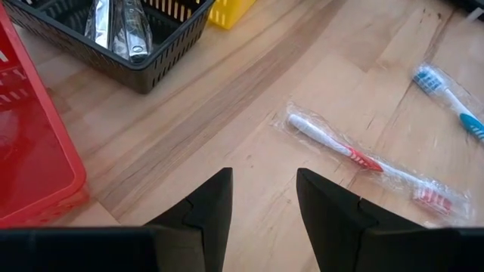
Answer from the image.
If the picture were rotated 270 degrees clockwise, would the blue toothbrush seen at column 450, row 98 appear above or below the wrapped red toothbrush seen at column 363, row 158? -> above
If the blue toothbrush seen at column 450, row 98 and the wrapped red toothbrush seen at column 363, row 158 were both pushed rightward across the camera's view, which of the wrapped red toothbrush seen at column 363, row 158 or the blue toothbrush seen at column 450, row 98 would be in the lead? -> the blue toothbrush
